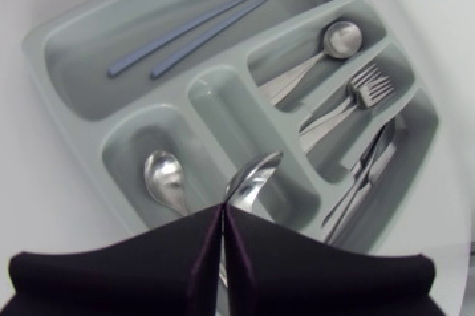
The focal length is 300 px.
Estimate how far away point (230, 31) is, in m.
0.276
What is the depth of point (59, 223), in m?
0.169
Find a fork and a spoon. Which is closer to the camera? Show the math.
Fork: at (369, 85), depth ≈ 32.8 cm
Spoon: at (163, 169), depth ≈ 19.9 cm
Depths: 19.9 < 32.8
Closer: spoon
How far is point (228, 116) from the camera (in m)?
0.228
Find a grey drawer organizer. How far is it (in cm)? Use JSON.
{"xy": [195, 113], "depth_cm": 18.8}
